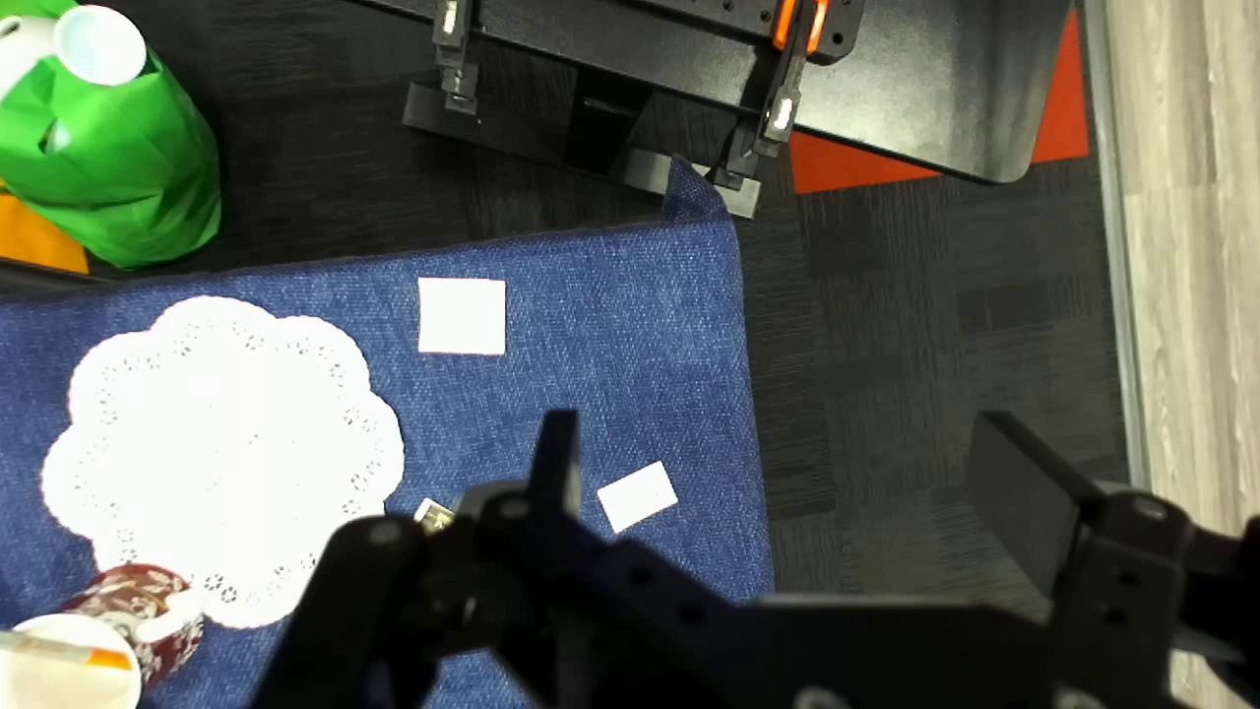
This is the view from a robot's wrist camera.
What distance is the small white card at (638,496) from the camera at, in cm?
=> 58.8
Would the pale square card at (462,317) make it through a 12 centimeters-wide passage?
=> Yes
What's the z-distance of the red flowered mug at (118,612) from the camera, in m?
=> 0.478
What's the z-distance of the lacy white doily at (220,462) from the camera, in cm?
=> 53.9
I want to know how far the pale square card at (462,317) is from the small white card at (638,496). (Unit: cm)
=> 20.1
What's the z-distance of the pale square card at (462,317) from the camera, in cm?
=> 55.7
